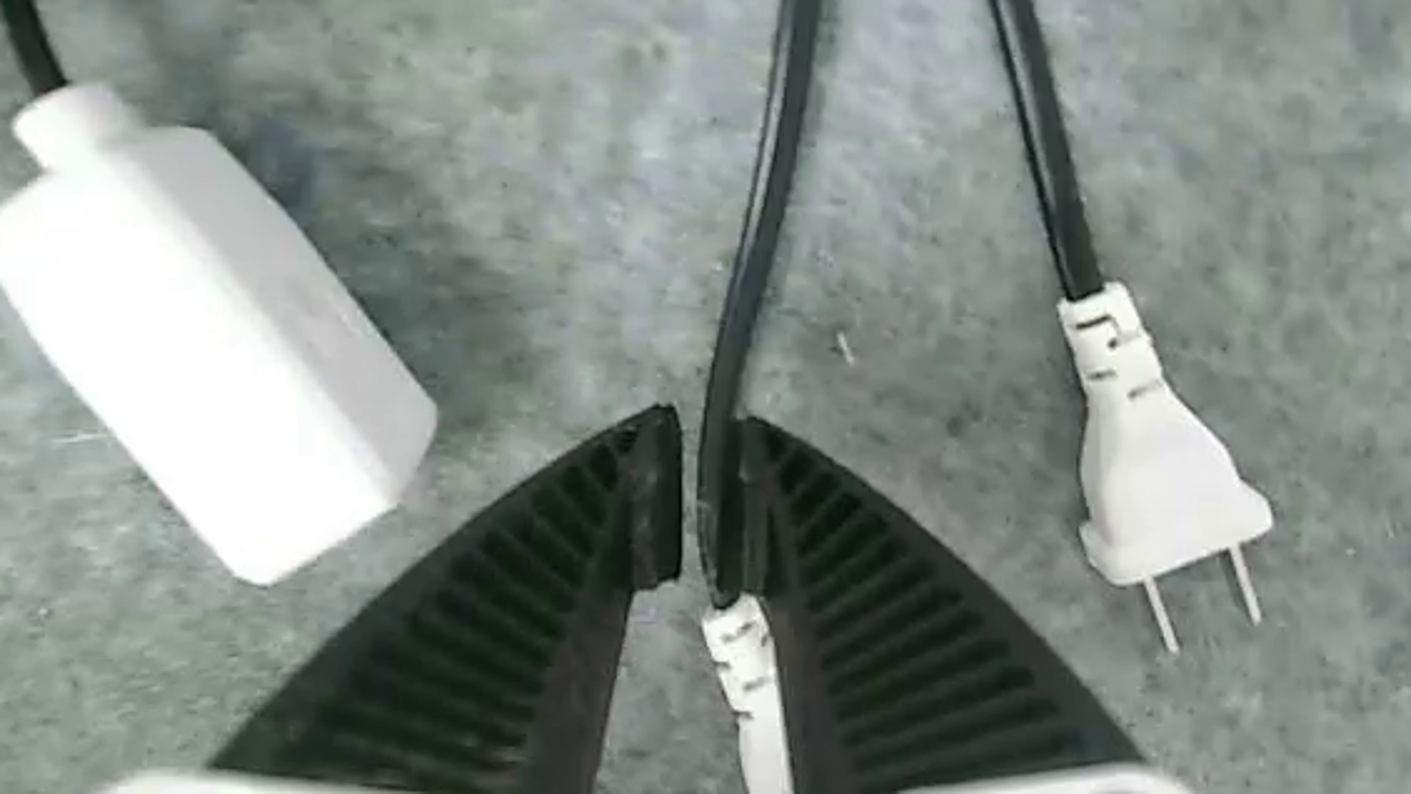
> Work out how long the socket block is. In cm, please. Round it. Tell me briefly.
Around 6cm long.
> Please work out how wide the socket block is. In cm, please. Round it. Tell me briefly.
Approximately 3cm.
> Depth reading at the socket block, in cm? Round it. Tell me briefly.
Looks like 12cm.
